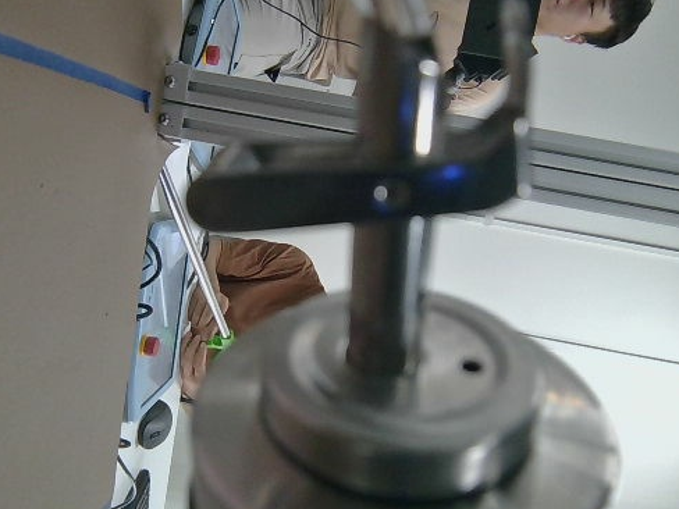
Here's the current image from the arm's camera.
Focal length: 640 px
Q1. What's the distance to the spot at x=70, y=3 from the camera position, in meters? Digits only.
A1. 0.383

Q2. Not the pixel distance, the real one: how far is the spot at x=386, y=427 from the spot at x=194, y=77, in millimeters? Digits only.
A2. 499

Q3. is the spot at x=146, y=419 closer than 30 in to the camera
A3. No.

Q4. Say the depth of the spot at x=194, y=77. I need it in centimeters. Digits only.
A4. 55.7

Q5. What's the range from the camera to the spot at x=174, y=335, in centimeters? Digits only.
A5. 106.4

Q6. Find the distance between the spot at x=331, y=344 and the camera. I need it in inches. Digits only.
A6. 5.4

